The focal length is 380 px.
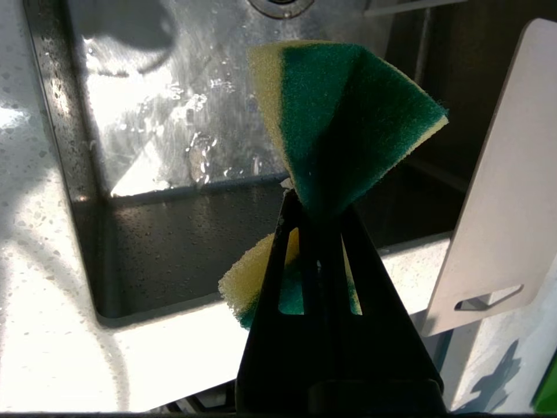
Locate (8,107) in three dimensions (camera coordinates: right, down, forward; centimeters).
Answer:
(-14.5, -5.5, 20.4)

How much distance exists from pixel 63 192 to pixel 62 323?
0.096m

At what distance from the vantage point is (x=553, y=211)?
1.675 ft

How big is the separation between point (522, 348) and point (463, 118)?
436 mm

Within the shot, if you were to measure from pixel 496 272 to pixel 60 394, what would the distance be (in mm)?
529

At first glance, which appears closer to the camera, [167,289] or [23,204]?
[23,204]

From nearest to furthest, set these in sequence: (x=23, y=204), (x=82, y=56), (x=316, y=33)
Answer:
(x=23, y=204)
(x=82, y=56)
(x=316, y=33)

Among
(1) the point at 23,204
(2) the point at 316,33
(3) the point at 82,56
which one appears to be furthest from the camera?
(2) the point at 316,33

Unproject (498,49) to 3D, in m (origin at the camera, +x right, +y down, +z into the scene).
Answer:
(0.280, -0.203, 0.473)

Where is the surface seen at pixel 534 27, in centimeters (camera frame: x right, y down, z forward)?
(23.7, -16.8, 34.3)

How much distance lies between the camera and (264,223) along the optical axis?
449mm

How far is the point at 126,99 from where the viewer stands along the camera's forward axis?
427 mm

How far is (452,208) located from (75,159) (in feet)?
1.441

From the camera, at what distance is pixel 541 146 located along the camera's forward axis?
0.437 meters

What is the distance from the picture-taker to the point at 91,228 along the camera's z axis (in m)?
0.336

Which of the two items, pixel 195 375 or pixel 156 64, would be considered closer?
pixel 195 375

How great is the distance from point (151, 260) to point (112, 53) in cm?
22.7

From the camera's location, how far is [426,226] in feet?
1.475

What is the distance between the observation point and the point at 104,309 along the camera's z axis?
0.971ft

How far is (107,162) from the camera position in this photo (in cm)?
44.0

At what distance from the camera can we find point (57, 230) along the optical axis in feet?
0.786

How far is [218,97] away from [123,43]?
120 millimetres

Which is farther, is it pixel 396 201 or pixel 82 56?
pixel 396 201
